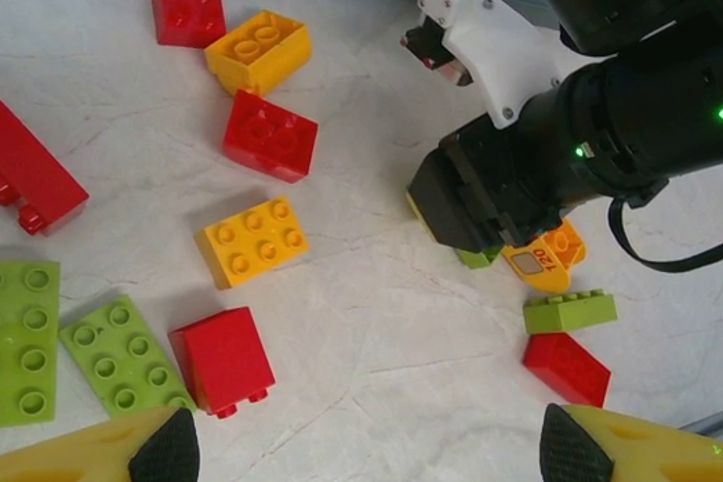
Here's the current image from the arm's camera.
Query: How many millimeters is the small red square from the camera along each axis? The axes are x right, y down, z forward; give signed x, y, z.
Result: -89, -113, 275
